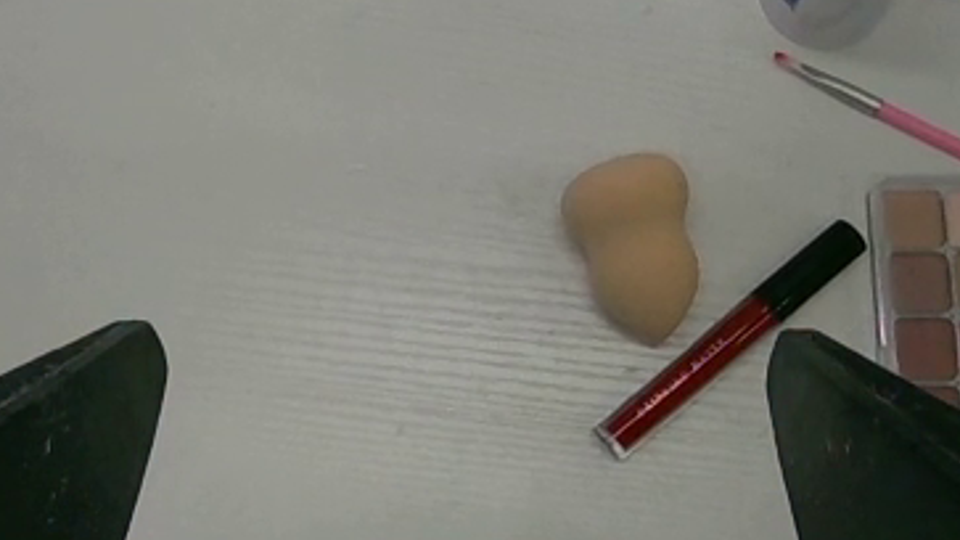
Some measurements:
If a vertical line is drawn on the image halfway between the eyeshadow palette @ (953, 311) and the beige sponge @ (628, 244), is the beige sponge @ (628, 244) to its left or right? left
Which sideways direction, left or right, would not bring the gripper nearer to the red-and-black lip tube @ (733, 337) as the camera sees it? left
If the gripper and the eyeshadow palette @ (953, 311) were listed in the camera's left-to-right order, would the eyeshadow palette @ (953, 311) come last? yes
